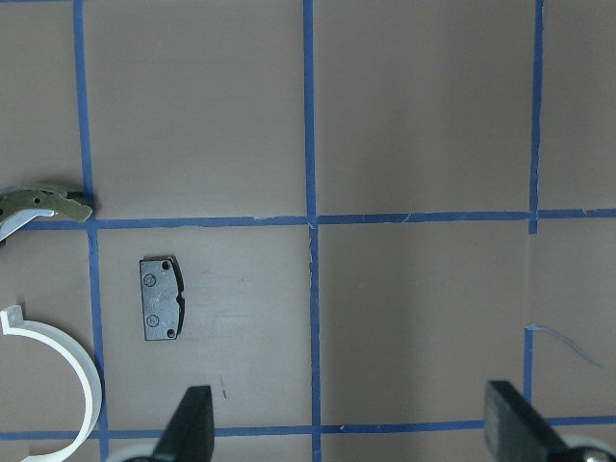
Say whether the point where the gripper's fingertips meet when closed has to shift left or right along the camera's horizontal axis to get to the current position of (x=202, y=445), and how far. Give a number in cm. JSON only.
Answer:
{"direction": "left", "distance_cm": 4.4}

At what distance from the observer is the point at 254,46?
46.9cm

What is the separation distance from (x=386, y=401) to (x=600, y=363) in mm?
248

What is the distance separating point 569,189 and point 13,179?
0.602 meters

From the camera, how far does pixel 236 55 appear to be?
47.0cm

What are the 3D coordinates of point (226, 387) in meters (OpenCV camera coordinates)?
(-0.095, 0.174, 0.503)

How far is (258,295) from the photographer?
19.44 inches

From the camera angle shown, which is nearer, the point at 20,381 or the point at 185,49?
the point at 185,49

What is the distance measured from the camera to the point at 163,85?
0.471 meters

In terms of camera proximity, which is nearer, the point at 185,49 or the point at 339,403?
the point at 185,49

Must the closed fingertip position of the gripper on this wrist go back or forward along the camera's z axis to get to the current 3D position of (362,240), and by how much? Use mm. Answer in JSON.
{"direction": "forward", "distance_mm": 329}

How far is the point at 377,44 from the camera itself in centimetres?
47.1

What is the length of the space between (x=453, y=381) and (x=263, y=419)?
0.220m

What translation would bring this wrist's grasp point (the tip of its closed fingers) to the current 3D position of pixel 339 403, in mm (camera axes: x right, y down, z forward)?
(20, 137, 346)

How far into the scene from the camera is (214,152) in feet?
1.570

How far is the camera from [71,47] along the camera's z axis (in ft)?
1.530

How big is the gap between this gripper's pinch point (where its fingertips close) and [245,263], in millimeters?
341

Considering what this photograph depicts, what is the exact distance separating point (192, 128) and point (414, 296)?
0.996 feet

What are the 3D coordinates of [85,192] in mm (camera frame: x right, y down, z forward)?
(-243, -43, 481)

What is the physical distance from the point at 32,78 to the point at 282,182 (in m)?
0.285

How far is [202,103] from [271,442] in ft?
1.262

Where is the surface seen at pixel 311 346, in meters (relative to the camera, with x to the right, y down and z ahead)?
(0.001, 0.128, 0.500)

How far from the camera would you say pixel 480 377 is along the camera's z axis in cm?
50.6

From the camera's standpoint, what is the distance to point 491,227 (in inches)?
19.30

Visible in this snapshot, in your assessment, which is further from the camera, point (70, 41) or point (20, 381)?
point (20, 381)
